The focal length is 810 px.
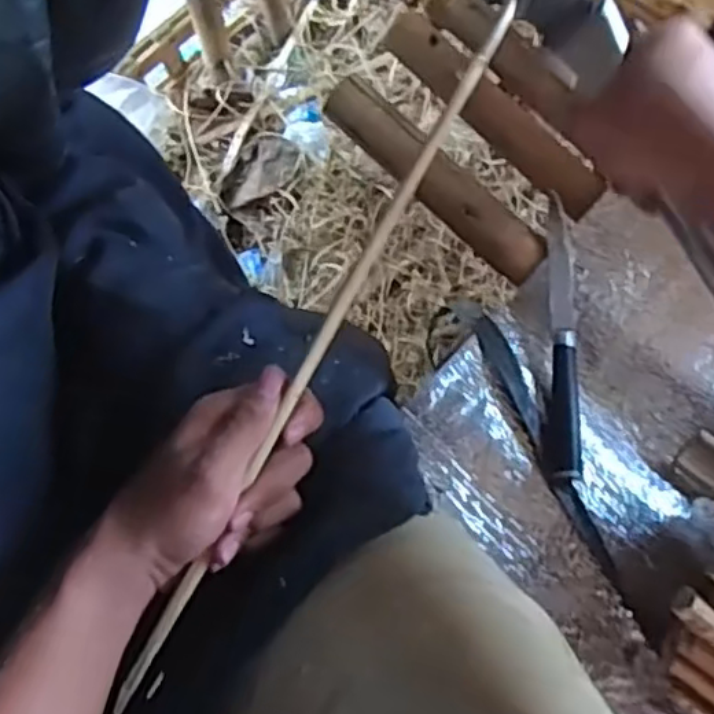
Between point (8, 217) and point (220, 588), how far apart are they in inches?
12.65

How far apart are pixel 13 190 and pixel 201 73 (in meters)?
0.728

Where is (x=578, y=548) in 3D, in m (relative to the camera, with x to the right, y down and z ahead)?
(0.155, 0.132, 0.595)

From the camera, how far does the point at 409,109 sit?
1.181m

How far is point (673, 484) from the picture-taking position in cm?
61.3

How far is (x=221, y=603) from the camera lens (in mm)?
444

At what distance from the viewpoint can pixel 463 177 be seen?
65.5 cm

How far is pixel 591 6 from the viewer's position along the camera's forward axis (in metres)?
0.408

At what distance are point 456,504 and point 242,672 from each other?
0.730 feet

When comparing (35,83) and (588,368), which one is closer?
(35,83)

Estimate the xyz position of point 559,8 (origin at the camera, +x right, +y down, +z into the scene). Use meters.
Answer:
(0.107, -0.184, 0.411)

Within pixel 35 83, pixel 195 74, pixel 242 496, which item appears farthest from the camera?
pixel 195 74

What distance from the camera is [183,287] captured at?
0.581m

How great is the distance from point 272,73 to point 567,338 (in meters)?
0.813

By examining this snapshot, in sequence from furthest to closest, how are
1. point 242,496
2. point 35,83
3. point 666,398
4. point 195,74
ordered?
point 195,74 → point 666,398 → point 35,83 → point 242,496

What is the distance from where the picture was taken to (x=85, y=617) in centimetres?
40.4

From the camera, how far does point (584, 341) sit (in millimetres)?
640

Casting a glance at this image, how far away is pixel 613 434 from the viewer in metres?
0.627

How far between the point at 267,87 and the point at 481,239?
0.708 m

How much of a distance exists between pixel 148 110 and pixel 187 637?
0.898 meters

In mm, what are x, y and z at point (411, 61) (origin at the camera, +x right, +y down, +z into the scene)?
(49, -266, 699)

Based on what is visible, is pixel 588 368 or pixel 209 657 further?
pixel 588 368

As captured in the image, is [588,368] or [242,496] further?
[588,368]
